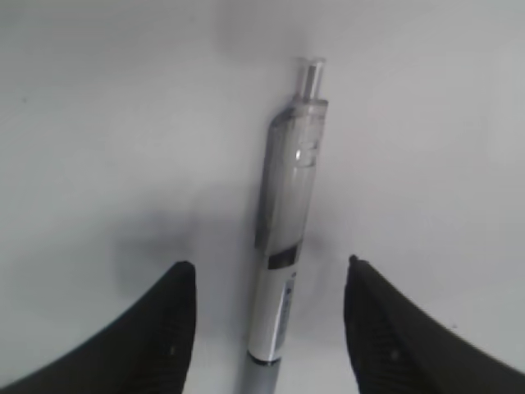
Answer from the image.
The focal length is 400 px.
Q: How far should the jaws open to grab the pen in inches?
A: approximately 0.6 inches
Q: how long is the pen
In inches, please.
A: approximately 3.6 inches
